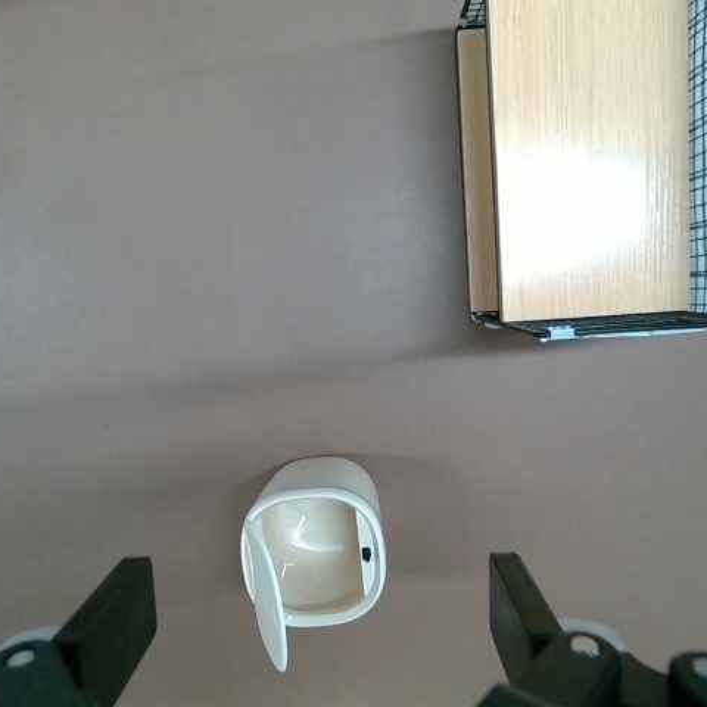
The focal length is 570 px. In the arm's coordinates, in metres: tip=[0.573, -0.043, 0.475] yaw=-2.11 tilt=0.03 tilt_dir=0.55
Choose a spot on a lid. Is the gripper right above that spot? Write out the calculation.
Lid: at (270, 607)
Going straight down, the gripper lands at: (369, 353)
Gap right in the image ≈ -0.084 m
Gap up in the image ≈ -0.200 m
Image right, in the arm's axes = (cos(yaw), sin(yaw)) = (cos(-2.11), sin(-2.11)) = (-0.513, -0.858)
Image up, in the arm's axes = (-sin(yaw), cos(yaw)) = (0.858, -0.513)
Move = gap right * image right + gap up * image up = -0.084 * (-0.513, -0.858) + (-0.200) * (0.858, -0.513) = (-0.129, 0.175) m
Goal = tip + move = (0.573, -0.043) + (-0.129, 0.175) = (0.444, 0.132) m
Distance to move = sqrt((-0.129)^2 + 0.175^2) = 0.217 m
Lined up (within 0.02 m)? 0.217 >= 0.02, so no
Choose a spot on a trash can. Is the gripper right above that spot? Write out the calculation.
Trash can: at (312, 530)
Going straight down, the gripper lands at: (369, 353)
Gap right in the image ≈ -0.051 m
Gap up in the image ≈ -0.149 m
Image right, in the arm's axes = (cos(yaw), sin(yaw)) = (cos(-2.11), sin(-2.11)) = (-0.513, -0.858)
Image up, in the arm's axes = (-sin(yaw), cos(yaw)) = (0.858, -0.513)
Move = gap right * image right + gap up * image up = -0.051 * (-0.513, -0.858) + (-0.149) * (0.858, -0.513) = (-0.102, 0.120) m
Goal = tip + move = (0.573, -0.043) + (-0.102, 0.120) = (0.471, 0.077) m
Distance to move = sqrt((-0.102)^2 + 0.120^2) = 0.157 m
Lined up (within 0.02 m)? 0.157 >= 0.02, so no
